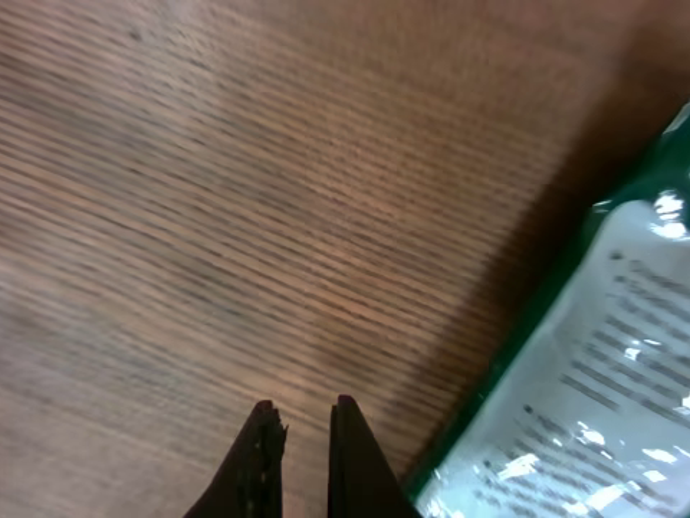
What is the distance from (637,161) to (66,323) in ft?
0.455

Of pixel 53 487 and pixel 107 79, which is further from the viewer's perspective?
pixel 53 487

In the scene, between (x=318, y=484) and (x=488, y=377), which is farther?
(x=318, y=484)

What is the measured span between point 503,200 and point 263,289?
0.190 ft

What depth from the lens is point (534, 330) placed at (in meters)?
0.098

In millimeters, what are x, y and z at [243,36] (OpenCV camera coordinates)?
(-22, -47, 97)

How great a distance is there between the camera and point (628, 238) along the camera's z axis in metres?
0.093

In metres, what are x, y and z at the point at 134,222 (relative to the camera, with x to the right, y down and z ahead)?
(-0.051, -0.009, 0.109)

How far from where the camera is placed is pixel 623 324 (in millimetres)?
95

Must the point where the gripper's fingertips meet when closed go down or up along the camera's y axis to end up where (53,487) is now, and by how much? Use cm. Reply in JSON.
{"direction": "down", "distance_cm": 3.4}

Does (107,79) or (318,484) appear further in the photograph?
(318,484)

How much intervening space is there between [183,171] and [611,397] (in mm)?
103

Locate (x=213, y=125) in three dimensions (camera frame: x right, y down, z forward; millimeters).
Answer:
(-30, -30, 102)

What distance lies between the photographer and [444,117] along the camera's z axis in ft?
0.327

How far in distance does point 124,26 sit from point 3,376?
0.099 m

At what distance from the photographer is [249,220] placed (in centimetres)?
10.7

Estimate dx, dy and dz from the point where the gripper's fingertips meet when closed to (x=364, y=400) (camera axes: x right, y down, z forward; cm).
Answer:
(1.4, 0.2, 2.3)

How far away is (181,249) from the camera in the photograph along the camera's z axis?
11.0 centimetres

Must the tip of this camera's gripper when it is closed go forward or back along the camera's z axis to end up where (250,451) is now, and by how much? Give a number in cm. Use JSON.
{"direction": "back", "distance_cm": 2.5}

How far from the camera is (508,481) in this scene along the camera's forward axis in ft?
0.341

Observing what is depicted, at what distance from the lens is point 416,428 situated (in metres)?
0.119

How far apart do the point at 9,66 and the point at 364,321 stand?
4.00 inches

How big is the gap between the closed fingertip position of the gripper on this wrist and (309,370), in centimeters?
2.3

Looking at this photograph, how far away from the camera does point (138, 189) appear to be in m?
0.107

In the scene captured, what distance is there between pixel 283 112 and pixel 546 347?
0.241ft
